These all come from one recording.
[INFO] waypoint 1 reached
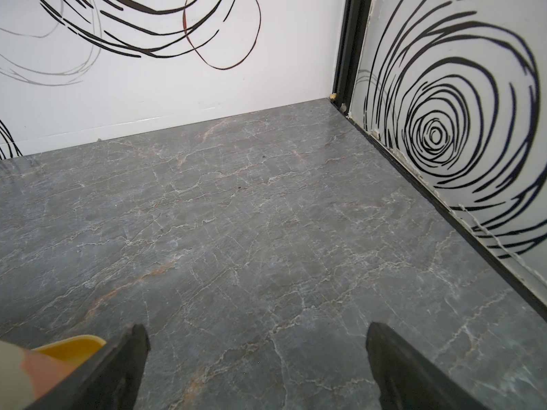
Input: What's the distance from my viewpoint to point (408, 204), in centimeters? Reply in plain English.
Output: 25.6cm or so.
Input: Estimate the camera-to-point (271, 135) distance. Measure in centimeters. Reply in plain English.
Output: Roughly 36.1cm from the viewpoint.
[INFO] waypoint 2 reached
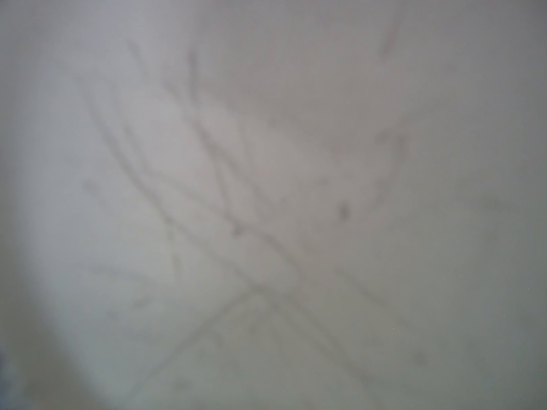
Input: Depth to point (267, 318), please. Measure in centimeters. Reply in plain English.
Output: About 5.7cm.
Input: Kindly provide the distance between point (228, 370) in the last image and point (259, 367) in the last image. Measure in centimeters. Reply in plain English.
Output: About 1.0cm.
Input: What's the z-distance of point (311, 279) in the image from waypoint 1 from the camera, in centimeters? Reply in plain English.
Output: That's 20.3cm.
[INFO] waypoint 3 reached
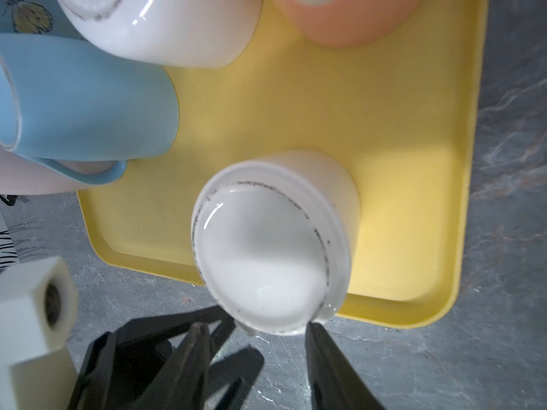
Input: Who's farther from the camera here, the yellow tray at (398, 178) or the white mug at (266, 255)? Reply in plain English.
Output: That would be the yellow tray.
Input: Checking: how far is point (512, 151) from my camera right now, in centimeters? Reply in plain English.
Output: That's 12.9cm.
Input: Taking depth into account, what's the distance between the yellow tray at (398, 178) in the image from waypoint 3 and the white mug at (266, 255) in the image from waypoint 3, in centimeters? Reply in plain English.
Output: Somewhere around 10.0cm.
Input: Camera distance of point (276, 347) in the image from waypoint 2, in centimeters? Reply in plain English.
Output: That's 7.1cm.
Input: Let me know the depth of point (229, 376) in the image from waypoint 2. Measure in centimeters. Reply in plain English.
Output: About 6.8cm.
